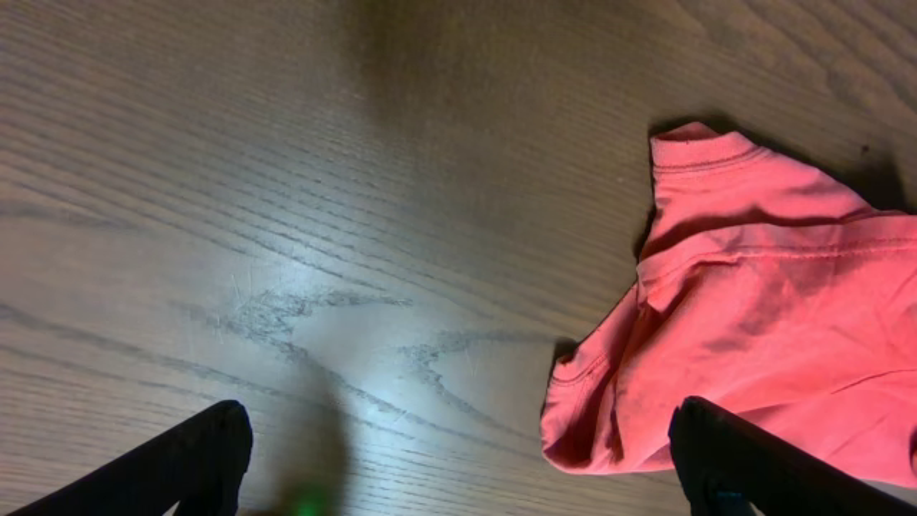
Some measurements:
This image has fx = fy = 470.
* **the red fabric located at [762, 321] offset from gripper (L/R) (inches):** 6.3 to the right
